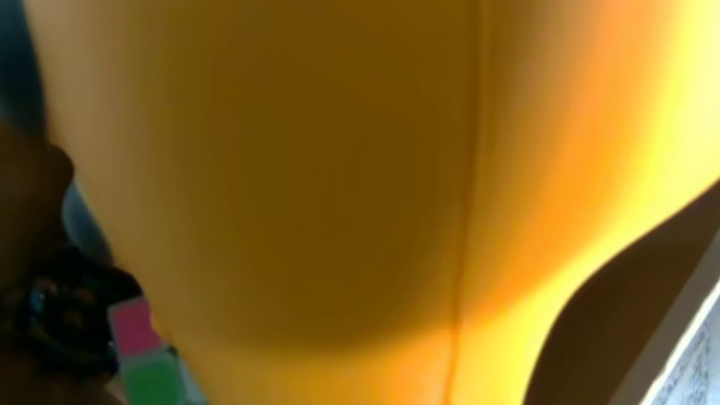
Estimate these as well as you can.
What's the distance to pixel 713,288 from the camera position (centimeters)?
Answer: 12.9cm
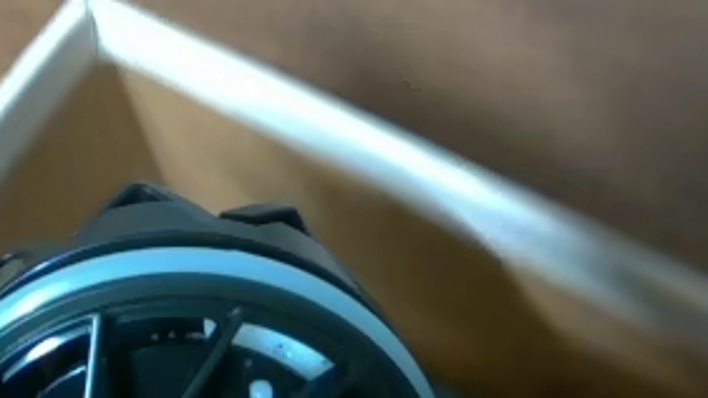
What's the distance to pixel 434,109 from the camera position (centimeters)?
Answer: 22.6cm
